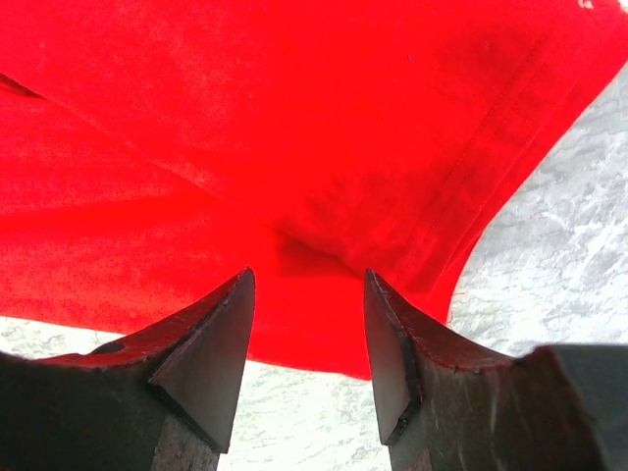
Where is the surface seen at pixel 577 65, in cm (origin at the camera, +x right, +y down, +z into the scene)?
(9.7, -6.4, 14.5)

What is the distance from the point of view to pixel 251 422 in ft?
0.72

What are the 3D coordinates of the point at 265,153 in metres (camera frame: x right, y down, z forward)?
(-0.022, -0.032, 0.153)

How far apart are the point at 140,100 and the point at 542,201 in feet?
0.58

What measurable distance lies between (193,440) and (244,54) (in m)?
0.12

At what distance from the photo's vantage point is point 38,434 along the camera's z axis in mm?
42

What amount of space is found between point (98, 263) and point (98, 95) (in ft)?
0.23

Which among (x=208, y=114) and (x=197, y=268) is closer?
(x=208, y=114)

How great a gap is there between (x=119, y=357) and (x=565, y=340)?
0.23 meters

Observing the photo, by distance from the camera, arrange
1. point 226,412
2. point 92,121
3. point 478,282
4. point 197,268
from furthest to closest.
point 478,282
point 197,268
point 92,121
point 226,412

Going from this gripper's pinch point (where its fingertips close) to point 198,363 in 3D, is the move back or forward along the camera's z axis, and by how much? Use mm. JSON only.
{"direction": "back", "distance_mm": 66}

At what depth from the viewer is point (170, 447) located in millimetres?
72

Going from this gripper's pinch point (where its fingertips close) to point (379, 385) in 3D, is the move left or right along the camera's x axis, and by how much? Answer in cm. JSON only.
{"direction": "right", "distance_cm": 2.1}

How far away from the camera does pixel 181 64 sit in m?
0.13

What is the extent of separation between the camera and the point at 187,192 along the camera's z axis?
0.16m

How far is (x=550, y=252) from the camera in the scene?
7.53 inches

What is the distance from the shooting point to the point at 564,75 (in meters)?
0.15

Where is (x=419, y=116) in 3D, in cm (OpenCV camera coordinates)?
(3.9, -4.7, 15.3)

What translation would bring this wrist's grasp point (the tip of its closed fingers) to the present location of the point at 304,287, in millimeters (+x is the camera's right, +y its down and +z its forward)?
(-3, 6, 29)

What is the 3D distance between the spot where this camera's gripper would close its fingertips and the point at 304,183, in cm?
4.0

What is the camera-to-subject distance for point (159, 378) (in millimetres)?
64

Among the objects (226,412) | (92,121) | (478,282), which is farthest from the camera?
(478,282)

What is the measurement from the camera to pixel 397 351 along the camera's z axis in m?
0.08

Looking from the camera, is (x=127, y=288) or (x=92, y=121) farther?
(x=127, y=288)

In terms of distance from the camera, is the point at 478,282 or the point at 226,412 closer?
the point at 226,412

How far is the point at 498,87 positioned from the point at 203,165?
120mm
